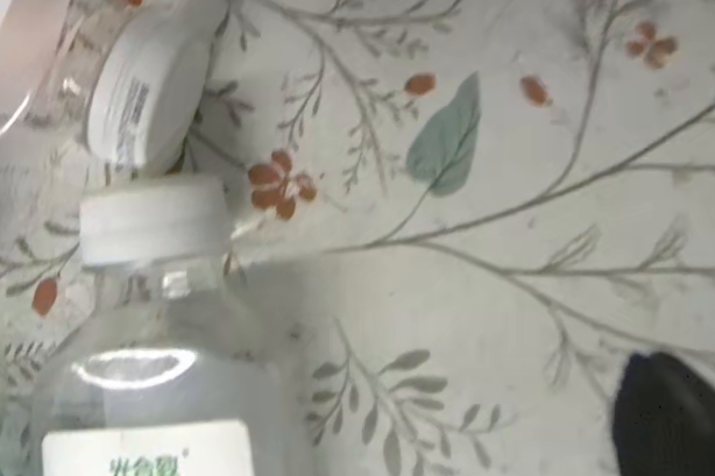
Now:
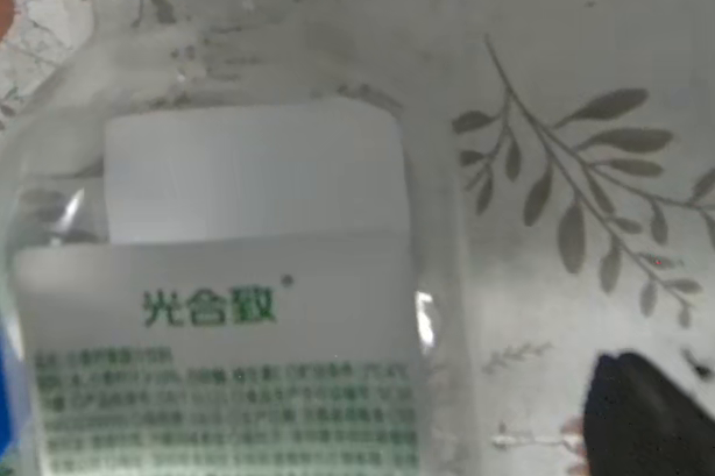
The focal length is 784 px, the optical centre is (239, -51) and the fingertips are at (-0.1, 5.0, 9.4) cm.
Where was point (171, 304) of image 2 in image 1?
[125, 467]
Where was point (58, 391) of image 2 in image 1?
out of view
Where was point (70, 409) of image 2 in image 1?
out of view
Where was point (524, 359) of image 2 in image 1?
out of view
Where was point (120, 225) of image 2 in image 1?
[100, 419]
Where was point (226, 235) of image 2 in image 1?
[154, 425]
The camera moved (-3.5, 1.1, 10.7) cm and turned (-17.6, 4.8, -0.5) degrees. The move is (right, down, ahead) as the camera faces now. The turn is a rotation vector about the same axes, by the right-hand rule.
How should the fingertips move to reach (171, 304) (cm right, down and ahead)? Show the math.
Same point in image 1: (125, 467)
Lens distortion: small, but non-square pixels can throw off triangulation
Depth by eye ≈ 9.9 cm
Right of the camera ≈ -0.8 cm
Down from the camera ≈ 4.2 cm
From the fingertips = (right, down, depth) − fingertips = (-0.8, 4.2, 9.9) − (-0.1, 5.0, 9.4) = (-0.7, -0.8, 0.5) cm
Is that point where the fingertips would close? maybe
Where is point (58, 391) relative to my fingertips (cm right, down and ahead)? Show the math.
Same point in image 1: out of view, so can't triangulate
Depth by eye ≈ 10.2 cm
Right of the camera ≈ -2.3 cm
Down from the camera ≈ 5.4 cm
From the fingertips = (right, down, depth) − fingertips = (-2.3, 5.4, 10.2) − (-0.1, 5.0, 9.4) = (-2.2, 0.4, 0.8) cm
Is that point where the fingertips would close? maybe
